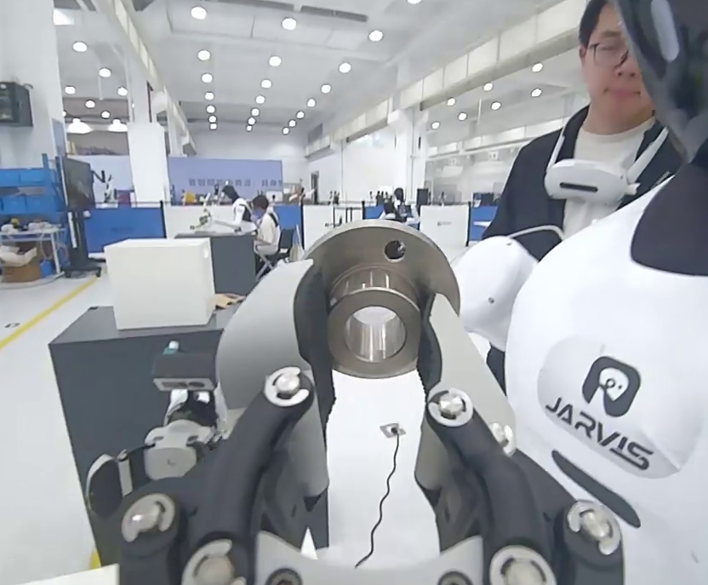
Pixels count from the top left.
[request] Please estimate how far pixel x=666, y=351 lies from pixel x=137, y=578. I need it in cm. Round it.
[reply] 25 cm
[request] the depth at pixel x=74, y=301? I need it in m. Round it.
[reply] 4.92 m
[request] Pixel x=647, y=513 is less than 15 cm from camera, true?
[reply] No
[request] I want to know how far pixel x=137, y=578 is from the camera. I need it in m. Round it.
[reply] 0.06 m
